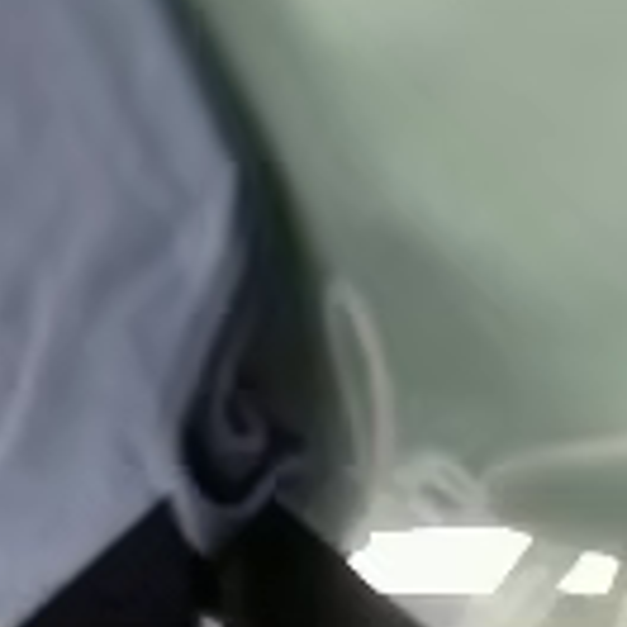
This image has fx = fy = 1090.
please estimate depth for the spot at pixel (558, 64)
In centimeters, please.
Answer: The spot at pixel (558, 64) sits about 11.6 centimeters away.
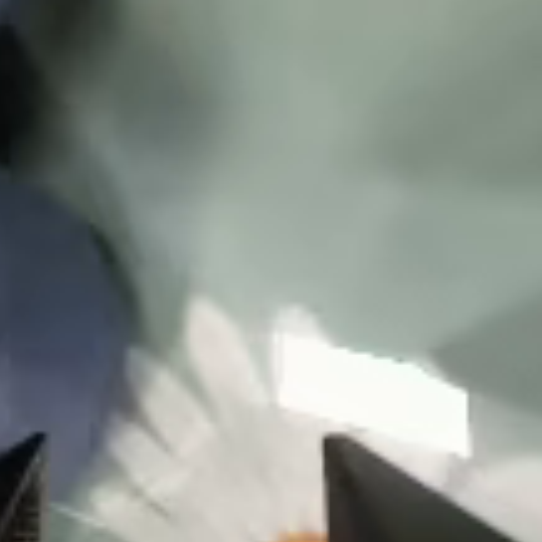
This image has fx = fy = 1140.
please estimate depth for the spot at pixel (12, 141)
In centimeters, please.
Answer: The spot at pixel (12, 141) sits about 21.3 centimeters away.
